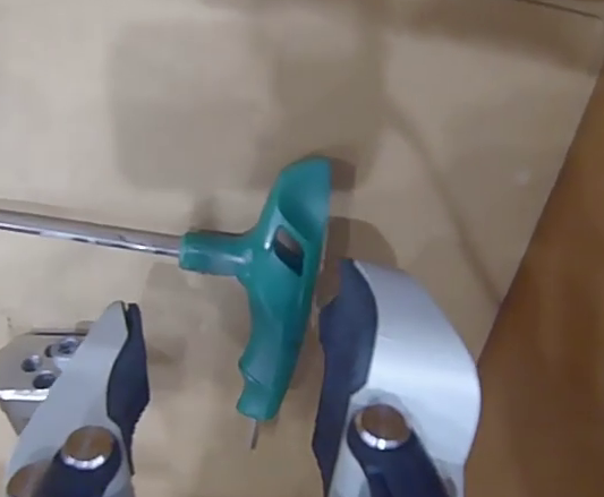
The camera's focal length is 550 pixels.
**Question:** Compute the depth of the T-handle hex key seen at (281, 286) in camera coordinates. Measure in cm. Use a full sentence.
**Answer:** The z-distance from the camera to the T-handle hex key seen at (281, 286) is 13.8 cm.

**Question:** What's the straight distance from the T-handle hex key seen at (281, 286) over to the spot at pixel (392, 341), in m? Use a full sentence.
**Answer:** The actual distance between the T-handle hex key seen at (281, 286) and the spot at pixel (392, 341) is close to 0.046 m.

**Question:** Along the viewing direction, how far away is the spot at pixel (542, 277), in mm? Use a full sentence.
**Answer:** The camera is separated from the spot at pixel (542, 277) by 158 mm.

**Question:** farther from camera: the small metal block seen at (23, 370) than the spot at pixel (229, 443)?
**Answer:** No

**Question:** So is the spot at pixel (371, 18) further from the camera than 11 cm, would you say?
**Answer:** Yes

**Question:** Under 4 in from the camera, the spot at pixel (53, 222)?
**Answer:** No

